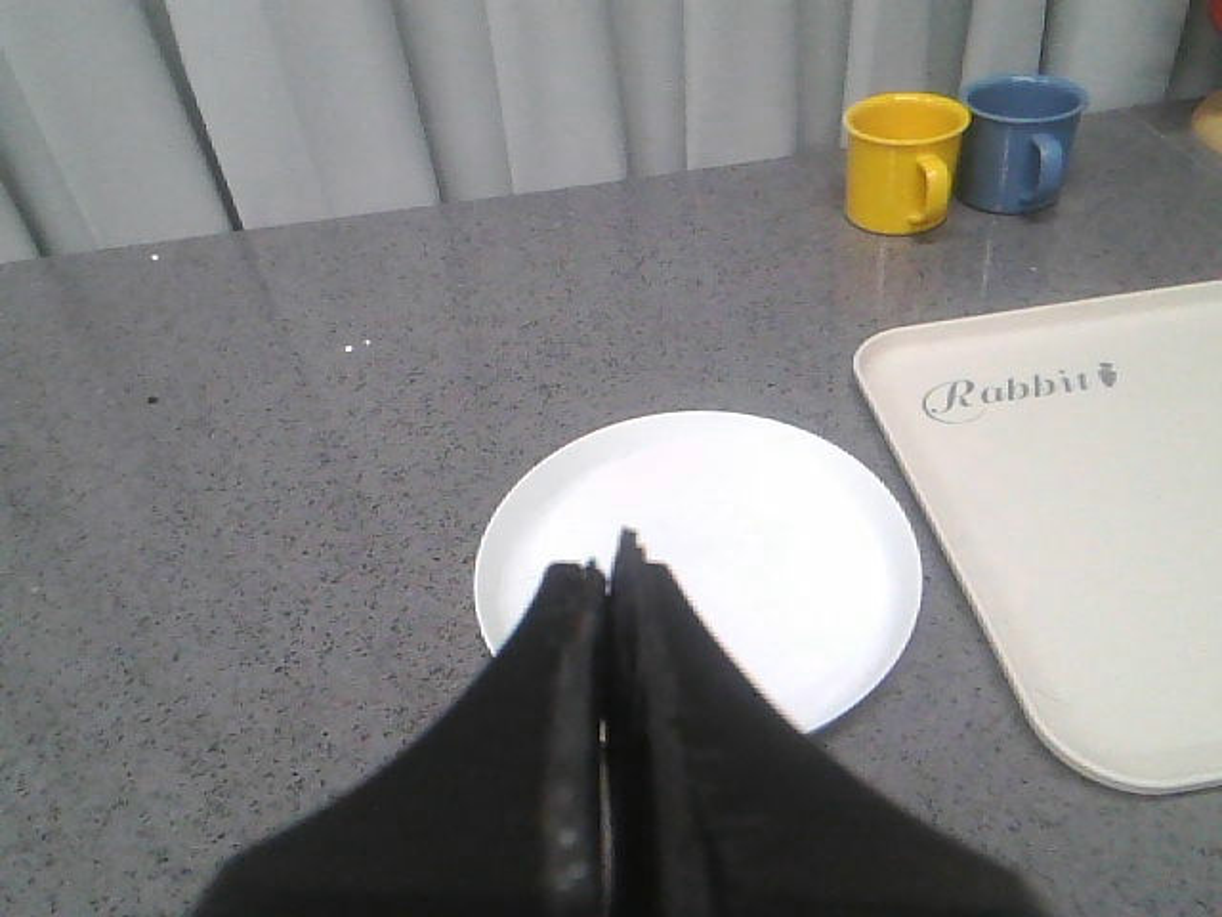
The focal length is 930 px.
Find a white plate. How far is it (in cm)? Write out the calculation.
Location: (791, 553)
Endpoints: (502, 502), (917, 607)
Span in pixels = √((917 - 502)² + (607 - 502)²) = 428 px
True span ≈ 18.5 cm
Depth = focal length × true span / span in pixels = 930 × 18.5 / 428 = 40.2 cm
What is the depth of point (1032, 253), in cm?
57.6
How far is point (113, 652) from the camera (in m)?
0.411
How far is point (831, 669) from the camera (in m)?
0.365
